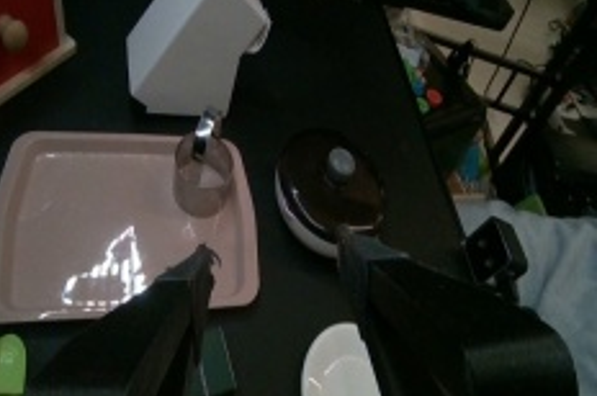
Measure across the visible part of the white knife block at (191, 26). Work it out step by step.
Actual size ≈ 11.2 cm
Edges: (156, 1), (237, 59)
Size in the image = √((237 − 156)² + (59 − 1)²) = 100 px
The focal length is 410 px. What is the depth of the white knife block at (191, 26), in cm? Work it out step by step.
Distance from the camera = focal length × actual size ÷ size in the image = 410 × 11.2 ÷ 100 = 45.9 cm
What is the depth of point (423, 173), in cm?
54.5
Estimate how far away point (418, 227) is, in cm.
49.3
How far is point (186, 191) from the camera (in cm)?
40.8
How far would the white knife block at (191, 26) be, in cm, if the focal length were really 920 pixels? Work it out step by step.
Distance from the camera = focal length × actual size ÷ size in the image = 920 × 11.2 ÷ 100 = 103.0 cm
